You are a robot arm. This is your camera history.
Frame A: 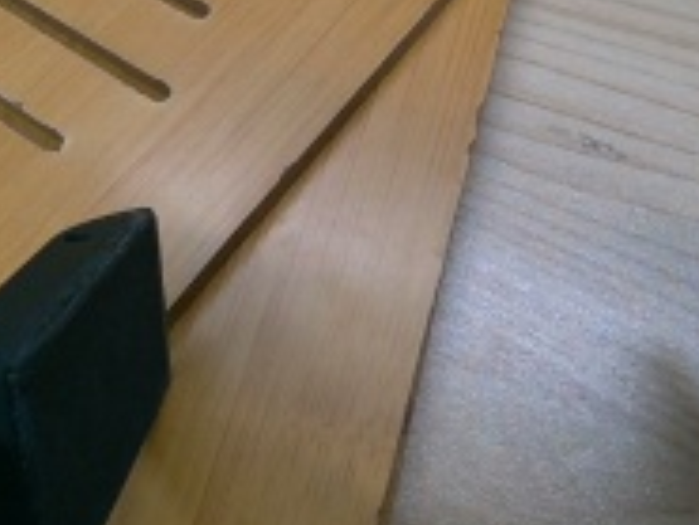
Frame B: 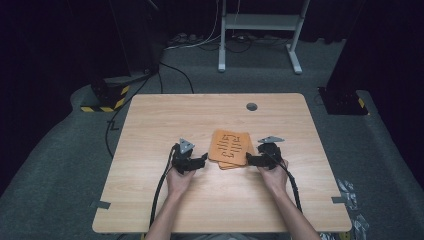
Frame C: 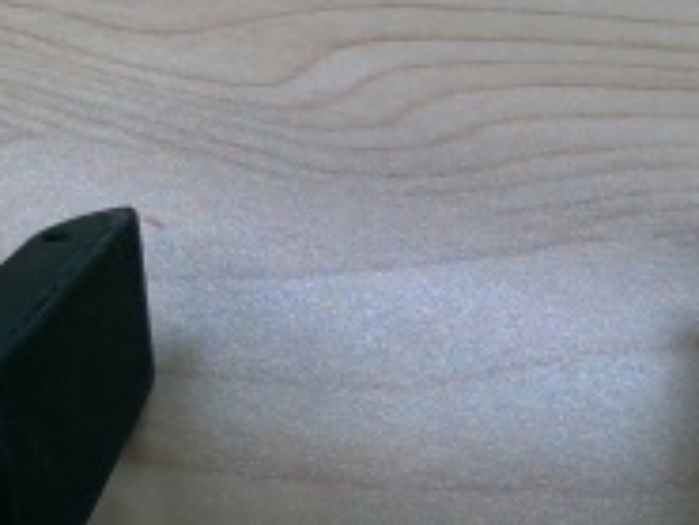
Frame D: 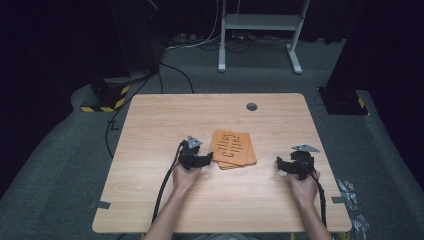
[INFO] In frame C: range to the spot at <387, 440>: 9.9 centimeters.
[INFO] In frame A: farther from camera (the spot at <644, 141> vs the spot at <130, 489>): The spot at <644, 141>.
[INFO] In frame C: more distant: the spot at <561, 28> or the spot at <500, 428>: The spot at <561, 28>.
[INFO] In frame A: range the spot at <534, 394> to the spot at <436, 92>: 4.7 centimeters.
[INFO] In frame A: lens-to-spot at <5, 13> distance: 13.6 centimeters.
